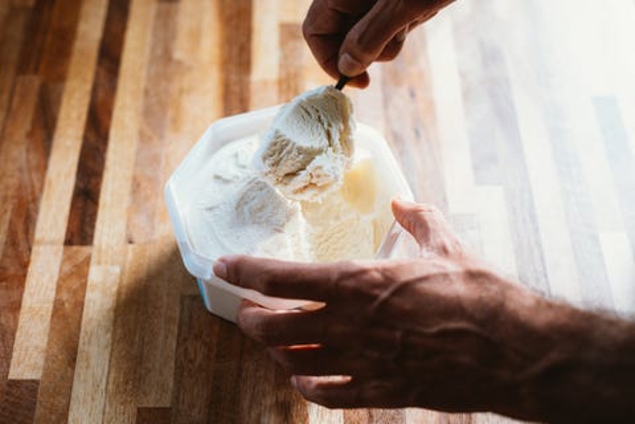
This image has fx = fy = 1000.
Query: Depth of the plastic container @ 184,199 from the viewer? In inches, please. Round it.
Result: 25 in
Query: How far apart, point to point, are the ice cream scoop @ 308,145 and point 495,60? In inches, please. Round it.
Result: 10 in
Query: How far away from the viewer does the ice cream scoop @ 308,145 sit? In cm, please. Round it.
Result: 61 cm
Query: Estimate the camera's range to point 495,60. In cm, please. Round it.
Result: 79 cm
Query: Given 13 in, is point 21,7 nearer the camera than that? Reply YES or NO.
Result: NO
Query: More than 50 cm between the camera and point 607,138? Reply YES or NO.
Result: YES
